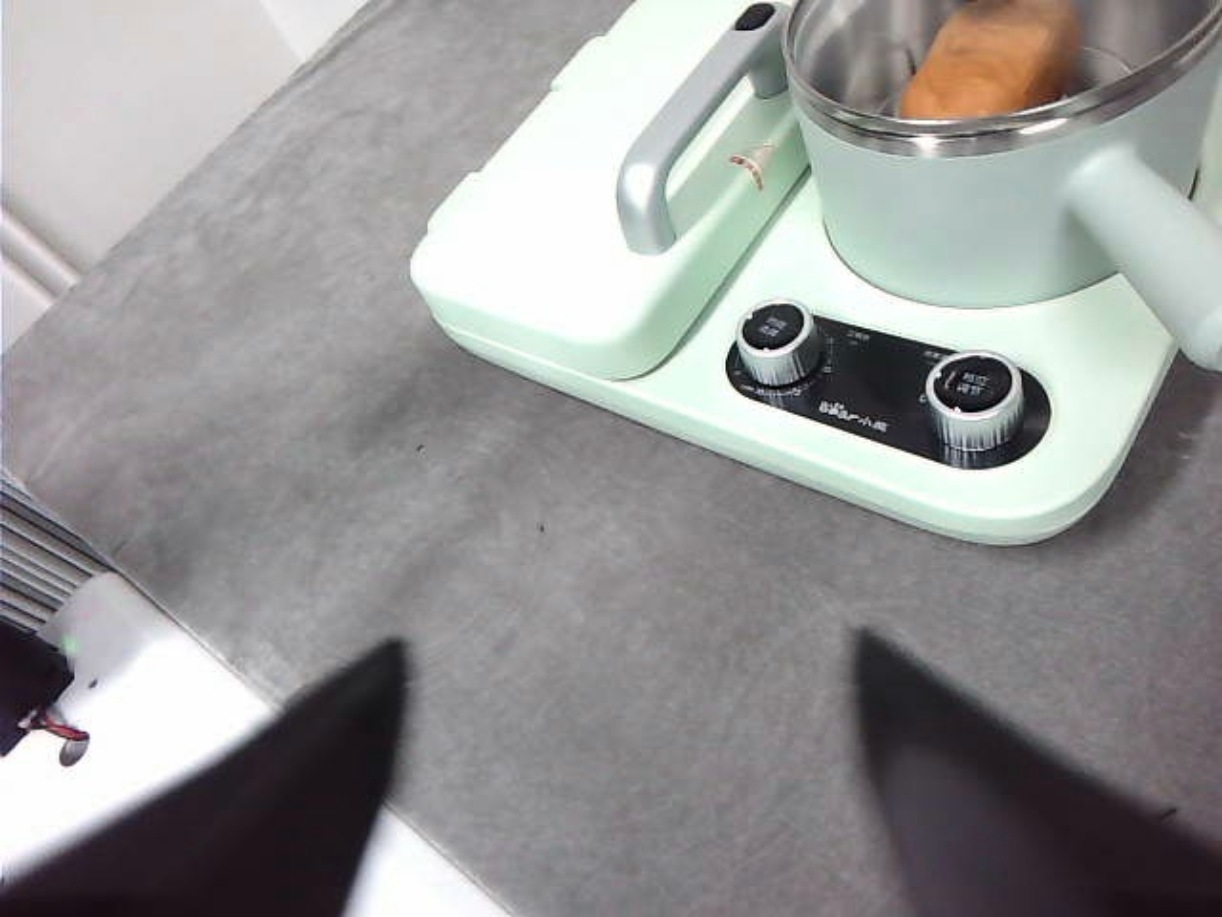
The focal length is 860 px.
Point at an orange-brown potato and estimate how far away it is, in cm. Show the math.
Location: (1003, 56)
Edges: (925, 60), (1075, 60)
Size in pixels = 1075 - 925 = 150 px
Actual size: about 5.8 cm
Depth = focal length * actual size / size in pixels = 860 * 5.8 / 150 = 33.3 cm
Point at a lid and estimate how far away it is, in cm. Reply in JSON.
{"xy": [524, 266], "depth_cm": 42.3}
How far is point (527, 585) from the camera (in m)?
0.425
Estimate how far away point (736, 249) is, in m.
0.408
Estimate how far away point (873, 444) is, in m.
0.338
